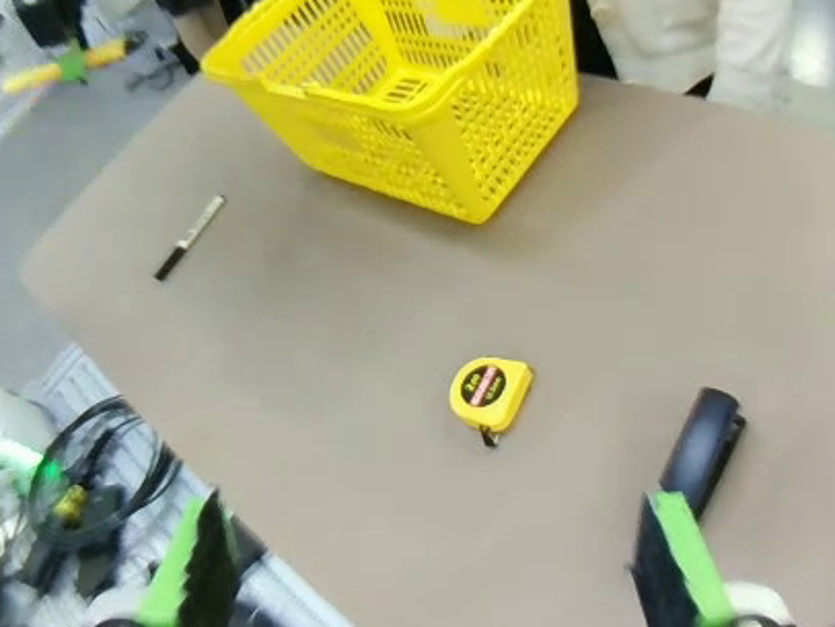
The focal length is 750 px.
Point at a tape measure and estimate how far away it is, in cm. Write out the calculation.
Position in the image: (488, 389)
Edge pixels: (472, 426), (503, 359)
Span in pixels = √((503 - 472)² + (426 - 359)²) = 74 px
Actual span ≈ 6.0 cm
Distance = focal length · actual span / span in pixels = 750 · 6.0 / 74 = 60.8 cm
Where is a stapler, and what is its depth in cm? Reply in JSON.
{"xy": [704, 447], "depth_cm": 45.3}
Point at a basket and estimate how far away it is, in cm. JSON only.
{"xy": [406, 56], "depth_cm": 89.2}
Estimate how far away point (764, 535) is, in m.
0.452
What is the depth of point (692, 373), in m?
0.553
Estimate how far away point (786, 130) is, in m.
0.628
